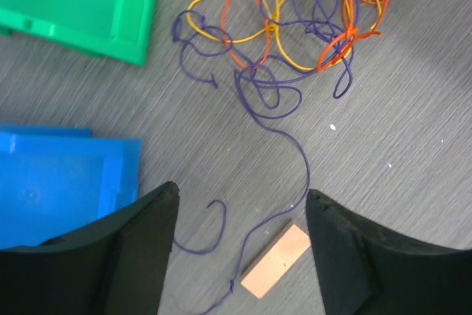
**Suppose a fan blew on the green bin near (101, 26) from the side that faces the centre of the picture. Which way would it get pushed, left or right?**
Left.

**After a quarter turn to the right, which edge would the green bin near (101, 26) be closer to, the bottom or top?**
Top.

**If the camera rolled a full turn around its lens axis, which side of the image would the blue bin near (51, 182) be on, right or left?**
Left.

